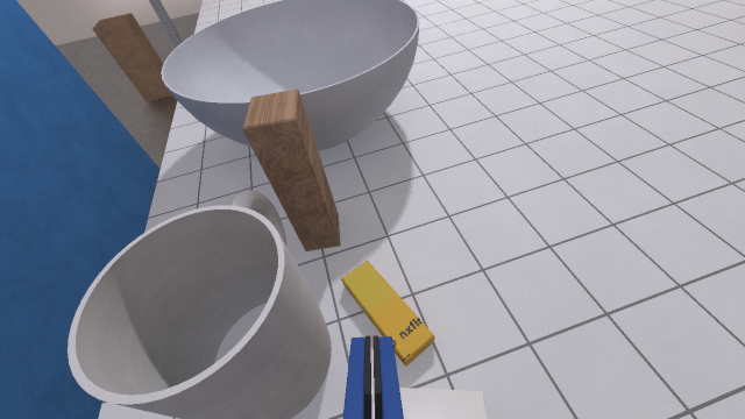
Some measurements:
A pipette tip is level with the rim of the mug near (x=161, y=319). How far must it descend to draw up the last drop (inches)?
3.3 in
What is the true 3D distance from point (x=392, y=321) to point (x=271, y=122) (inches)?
4.8 in
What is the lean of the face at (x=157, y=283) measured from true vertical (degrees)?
0 deg
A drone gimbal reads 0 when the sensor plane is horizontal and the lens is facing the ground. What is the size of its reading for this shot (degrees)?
41 deg
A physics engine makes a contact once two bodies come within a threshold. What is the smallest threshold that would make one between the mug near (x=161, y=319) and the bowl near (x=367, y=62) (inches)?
2.3 in
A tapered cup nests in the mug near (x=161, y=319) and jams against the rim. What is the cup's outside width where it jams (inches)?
2.7 in
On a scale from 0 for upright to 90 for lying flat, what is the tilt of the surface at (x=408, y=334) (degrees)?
90 deg
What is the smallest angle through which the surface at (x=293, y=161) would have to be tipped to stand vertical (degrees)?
0 deg
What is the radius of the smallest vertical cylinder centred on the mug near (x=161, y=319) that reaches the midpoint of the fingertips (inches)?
2.6 in
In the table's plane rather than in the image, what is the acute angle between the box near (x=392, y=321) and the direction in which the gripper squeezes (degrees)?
55 deg
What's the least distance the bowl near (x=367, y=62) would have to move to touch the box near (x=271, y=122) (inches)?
1.0 in
